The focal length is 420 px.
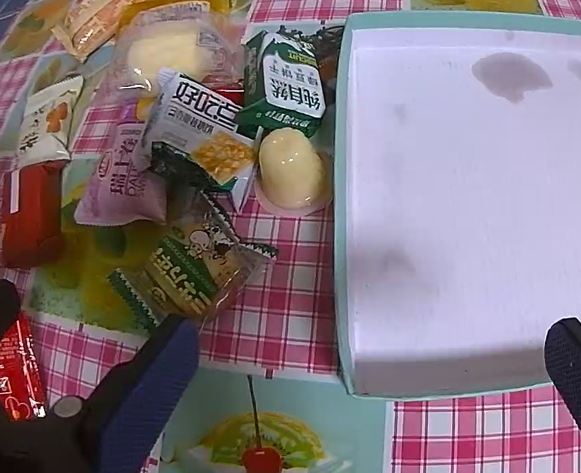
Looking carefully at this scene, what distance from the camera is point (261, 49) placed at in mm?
231

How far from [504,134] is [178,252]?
19.8 cm

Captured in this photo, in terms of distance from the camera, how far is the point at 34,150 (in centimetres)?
27.2

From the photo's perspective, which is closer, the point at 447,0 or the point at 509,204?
the point at 509,204

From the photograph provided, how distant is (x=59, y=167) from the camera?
27.0 cm

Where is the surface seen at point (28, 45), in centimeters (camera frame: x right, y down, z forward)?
(-31.7, -20.4, 37.7)

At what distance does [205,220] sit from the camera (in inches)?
8.60

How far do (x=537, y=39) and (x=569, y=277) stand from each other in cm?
17.4

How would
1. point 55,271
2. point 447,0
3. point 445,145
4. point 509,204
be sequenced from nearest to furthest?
point 509,204 → point 445,145 → point 55,271 → point 447,0

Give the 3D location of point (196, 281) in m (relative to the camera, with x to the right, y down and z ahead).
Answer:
(-0.047, 0.023, 0.204)

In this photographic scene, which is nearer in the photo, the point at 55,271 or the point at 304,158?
the point at 304,158

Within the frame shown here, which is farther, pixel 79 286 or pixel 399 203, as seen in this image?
pixel 79 286

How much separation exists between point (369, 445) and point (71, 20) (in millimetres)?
398

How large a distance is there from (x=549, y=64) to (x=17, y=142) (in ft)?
1.445

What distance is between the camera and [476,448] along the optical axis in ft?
0.536

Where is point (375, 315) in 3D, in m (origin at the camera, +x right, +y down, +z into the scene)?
(0.041, 0.039, 0.198)

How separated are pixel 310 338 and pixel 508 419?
0.105 m

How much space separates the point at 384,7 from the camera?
28.4 centimetres

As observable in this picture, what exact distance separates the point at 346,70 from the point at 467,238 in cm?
11.9

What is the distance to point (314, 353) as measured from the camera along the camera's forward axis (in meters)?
0.200

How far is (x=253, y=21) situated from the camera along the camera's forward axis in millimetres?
302

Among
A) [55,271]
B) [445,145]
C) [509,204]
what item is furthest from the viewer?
[55,271]

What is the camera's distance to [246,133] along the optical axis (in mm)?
233
